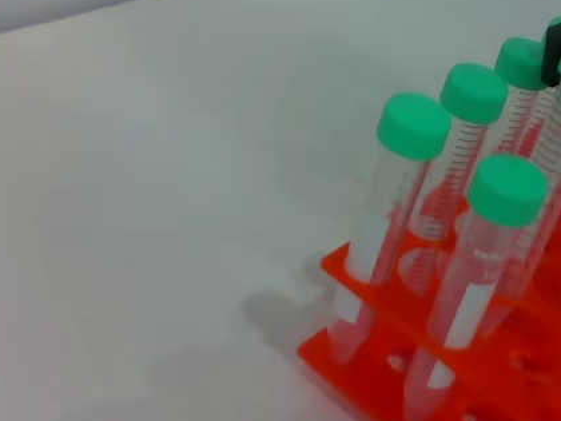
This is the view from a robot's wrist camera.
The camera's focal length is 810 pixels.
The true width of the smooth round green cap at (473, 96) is 0.02m.
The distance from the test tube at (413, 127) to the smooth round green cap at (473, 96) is 0.03m.
